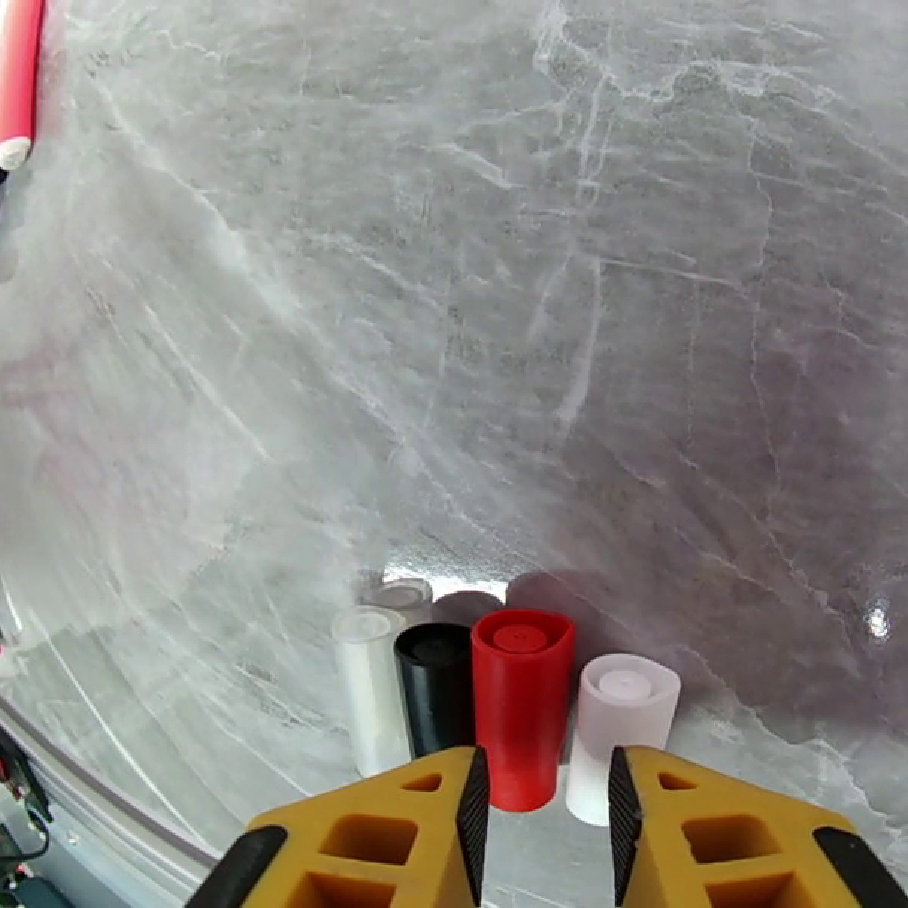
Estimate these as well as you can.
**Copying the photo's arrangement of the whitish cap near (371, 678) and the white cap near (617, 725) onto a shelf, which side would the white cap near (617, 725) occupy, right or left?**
right

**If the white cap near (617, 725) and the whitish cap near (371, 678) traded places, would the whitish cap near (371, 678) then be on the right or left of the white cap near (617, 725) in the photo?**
right

